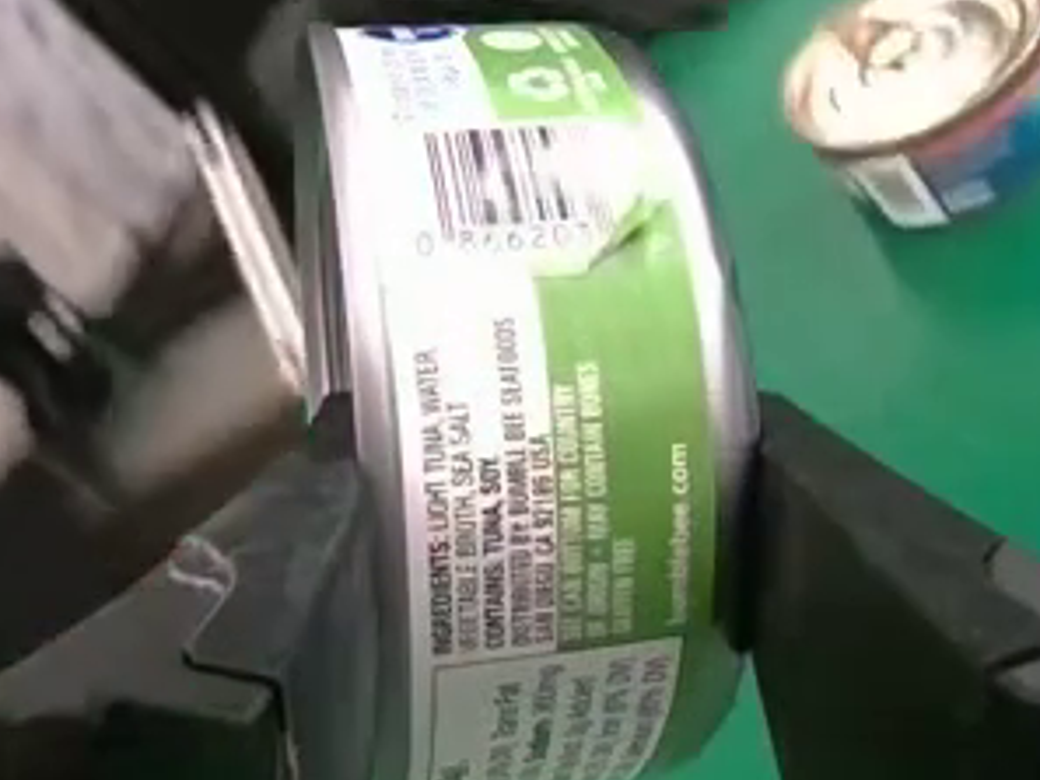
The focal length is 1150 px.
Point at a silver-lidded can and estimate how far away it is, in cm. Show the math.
Location: (520, 281)
Edge pixels: (353, 424), (744, 363)
Span in the image = √((744 − 353)² + (424 − 363)²) = 396 px
True span ≈ 3.3 cm
Depth = focal length × true span ÷ span in the image = 1150 × 3.3 ÷ 396 = 9.6 cm
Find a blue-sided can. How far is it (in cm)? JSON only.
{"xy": [933, 75], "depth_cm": 34.4}
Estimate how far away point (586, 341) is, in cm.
9.4
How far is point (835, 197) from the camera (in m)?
0.40
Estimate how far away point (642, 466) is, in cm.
9.2
